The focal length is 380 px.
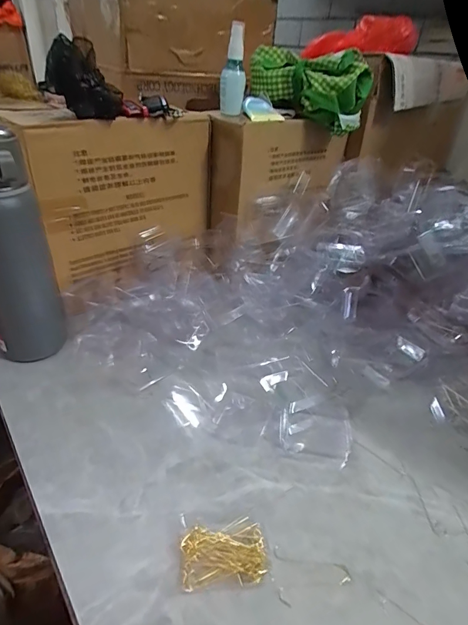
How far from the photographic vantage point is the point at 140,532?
1.097 feet

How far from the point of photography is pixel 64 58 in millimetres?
495

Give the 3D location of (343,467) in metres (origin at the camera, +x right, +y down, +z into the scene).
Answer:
(0.117, 0.165, 0.402)

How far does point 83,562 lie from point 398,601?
258mm

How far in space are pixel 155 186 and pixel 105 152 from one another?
3.89 inches

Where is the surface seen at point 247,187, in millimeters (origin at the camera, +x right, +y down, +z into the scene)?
(23, -210, 634)

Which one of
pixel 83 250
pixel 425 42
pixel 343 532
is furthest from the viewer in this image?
pixel 425 42

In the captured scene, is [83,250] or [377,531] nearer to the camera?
[377,531]

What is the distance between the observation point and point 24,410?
1.436ft

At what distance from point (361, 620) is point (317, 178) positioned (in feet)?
2.203

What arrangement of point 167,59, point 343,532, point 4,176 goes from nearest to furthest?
point 343,532, point 4,176, point 167,59

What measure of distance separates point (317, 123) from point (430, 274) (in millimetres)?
318

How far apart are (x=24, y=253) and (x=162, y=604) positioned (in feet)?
1.399

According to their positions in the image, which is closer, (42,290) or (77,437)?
(77,437)

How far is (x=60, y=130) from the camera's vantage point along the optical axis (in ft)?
1.584

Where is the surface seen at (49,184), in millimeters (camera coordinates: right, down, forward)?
(-241, -166, 490)

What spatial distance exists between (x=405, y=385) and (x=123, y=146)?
0.513 meters

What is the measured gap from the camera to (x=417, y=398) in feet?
1.616

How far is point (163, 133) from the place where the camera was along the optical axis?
0.563 m

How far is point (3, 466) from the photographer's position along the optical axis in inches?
28.84

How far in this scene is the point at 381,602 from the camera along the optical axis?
0.300 metres

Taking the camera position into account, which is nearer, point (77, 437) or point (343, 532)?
point (343, 532)

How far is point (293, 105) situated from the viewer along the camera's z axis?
0.673 m
